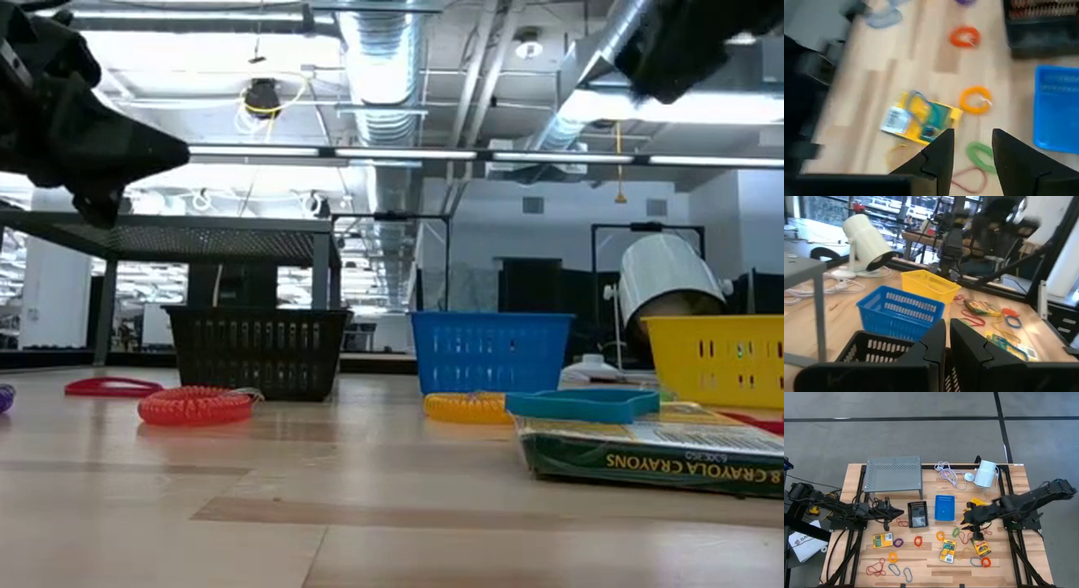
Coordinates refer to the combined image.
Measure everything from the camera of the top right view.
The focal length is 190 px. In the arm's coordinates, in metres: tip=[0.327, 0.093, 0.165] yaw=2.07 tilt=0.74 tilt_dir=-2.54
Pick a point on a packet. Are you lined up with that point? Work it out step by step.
Packet: pixel (918, 120)
Going straight down, the gripper lands at: (974, 161)
Gap right in the picture ≈ -0.085 m
Gap up in the picture ≈ 0.062 m
Picture right, in the arm's axes = (cos(yaw), sin(yaw)) = (cos(2.07), sin(2.07)) = (-0.479, 0.878)
Picture up, in the arm's axes = (-sin(yaw), cos(yaw)) = (-0.878, -0.479)
Move = gap right × picture right + gap up × picture up = -0.085 × (-0.479, 0.878) + 0.062 × (-0.878, -0.479) = (-0.014, -0.104) m
New position = tip + move = (0.327, 0.093) + (-0.014, -0.104) = (0.313, -0.011) m
Distance to move = √((-0.014)² + (-0.104)²) = 0.105 m
Lined up (within 0.02 m)? 0.105 ≥ 0.02, so no
